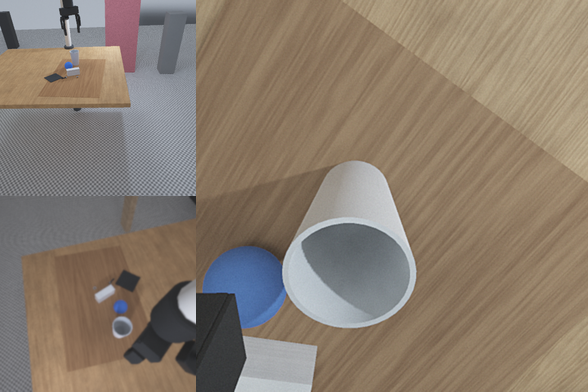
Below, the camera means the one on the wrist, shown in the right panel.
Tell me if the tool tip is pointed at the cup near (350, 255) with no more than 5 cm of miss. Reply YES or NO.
NO.
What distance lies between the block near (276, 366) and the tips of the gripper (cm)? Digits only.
28.1
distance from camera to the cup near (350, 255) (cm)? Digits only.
29.1
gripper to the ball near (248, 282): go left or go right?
left
